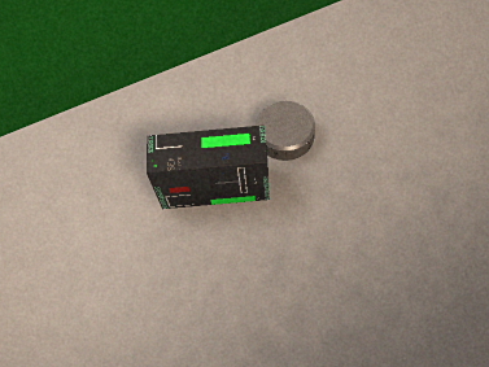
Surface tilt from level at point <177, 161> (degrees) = 0
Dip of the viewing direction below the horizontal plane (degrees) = 62
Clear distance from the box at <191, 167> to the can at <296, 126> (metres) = 0.013
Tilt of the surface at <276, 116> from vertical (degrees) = 90
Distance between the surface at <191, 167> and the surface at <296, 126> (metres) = 0.182
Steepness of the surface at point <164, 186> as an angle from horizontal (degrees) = 90
